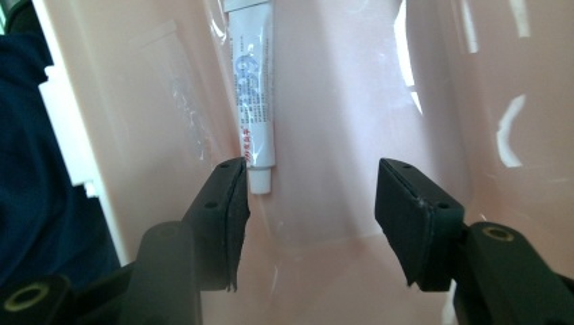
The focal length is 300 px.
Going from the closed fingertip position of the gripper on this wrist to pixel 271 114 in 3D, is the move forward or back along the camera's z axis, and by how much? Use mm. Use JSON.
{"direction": "forward", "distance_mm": 86}

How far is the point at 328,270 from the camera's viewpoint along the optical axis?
21.6 cm

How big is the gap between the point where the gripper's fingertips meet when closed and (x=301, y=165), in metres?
0.10

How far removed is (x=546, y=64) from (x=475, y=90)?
3.8 centimetres

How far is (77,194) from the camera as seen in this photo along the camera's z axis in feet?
0.89

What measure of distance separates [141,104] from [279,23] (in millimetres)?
117

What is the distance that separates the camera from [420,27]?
0.18m

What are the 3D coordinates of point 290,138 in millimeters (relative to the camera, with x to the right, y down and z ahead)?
(3, -16, 206)

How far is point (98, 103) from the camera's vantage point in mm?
94

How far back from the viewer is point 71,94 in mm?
86

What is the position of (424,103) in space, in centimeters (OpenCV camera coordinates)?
(8.7, -3.7, 18.6)

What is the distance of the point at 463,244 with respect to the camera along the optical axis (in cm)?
6.9

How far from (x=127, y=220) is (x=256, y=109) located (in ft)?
0.37

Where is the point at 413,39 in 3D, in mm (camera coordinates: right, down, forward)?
(79, -76, 181)

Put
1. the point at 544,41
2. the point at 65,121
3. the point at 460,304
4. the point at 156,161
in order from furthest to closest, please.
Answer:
the point at 544,41, the point at 156,161, the point at 65,121, the point at 460,304

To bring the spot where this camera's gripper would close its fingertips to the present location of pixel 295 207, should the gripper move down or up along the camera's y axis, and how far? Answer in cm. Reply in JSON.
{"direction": "down", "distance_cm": 2.7}

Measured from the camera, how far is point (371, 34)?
185 mm

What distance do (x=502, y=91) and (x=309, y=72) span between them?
118 mm

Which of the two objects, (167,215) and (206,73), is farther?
(206,73)

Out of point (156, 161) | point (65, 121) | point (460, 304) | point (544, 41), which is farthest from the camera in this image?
point (544, 41)

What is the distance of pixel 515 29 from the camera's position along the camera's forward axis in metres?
0.17

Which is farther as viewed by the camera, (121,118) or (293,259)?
(293,259)

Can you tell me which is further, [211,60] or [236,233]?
[211,60]

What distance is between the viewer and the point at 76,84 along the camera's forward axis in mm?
88

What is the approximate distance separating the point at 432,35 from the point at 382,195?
0.13 m

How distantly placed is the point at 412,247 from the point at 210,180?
60 millimetres

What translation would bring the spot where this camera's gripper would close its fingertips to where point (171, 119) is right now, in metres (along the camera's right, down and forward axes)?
(-0.063, -0.027, 0.026)
